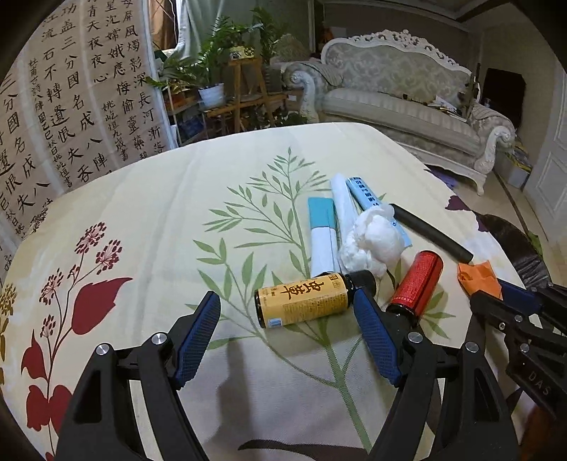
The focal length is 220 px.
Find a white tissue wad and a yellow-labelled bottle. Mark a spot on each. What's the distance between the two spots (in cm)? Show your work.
White tissue wad: pixel (372, 241), depth ≈ 12.7 cm
Yellow-labelled bottle: pixel (303, 301), depth ≈ 11.4 cm
Gap in the image plane ≈ 5.4 cm
Depth gap = 12.7 - 11.4 = 1.3 cm
Total distance = sqrt(gap in the image plane^2 + depth gap^2) = sqrt(5.4^2 + 1.3^2) = 5.6 cm
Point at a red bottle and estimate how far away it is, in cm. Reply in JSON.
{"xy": [418, 284], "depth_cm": 11.3}
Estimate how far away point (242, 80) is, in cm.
104.6
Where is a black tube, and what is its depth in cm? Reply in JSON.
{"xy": [432, 231], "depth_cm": 15.9}
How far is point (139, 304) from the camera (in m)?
0.133
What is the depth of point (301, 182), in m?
0.227
